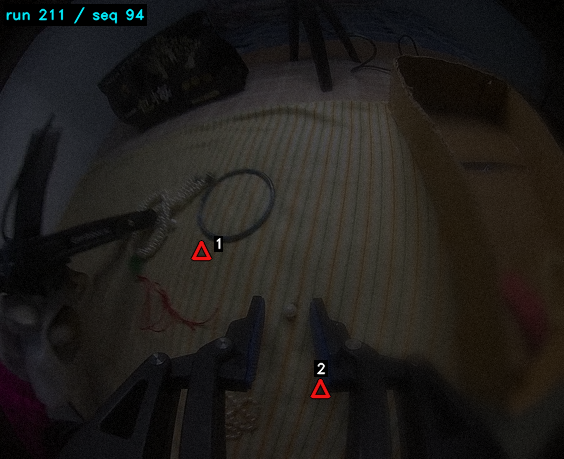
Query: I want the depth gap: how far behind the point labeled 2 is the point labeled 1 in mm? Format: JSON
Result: {"estimate_mm": 55}
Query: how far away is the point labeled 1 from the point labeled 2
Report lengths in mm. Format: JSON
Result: {"estimate_mm": 137}
